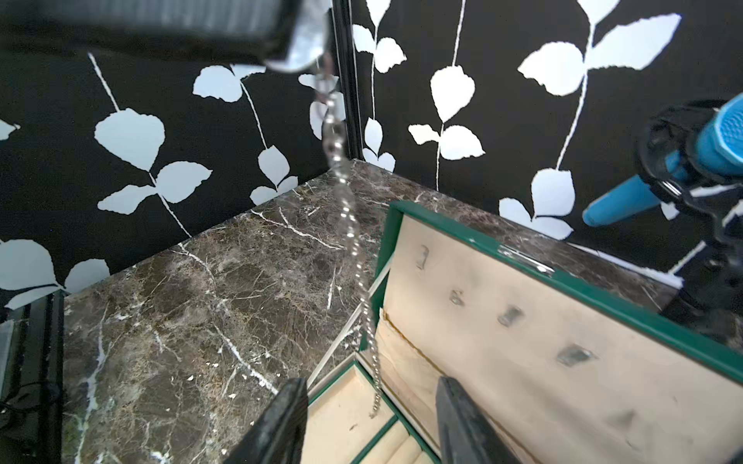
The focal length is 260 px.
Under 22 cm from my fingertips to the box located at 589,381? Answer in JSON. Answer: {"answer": true}
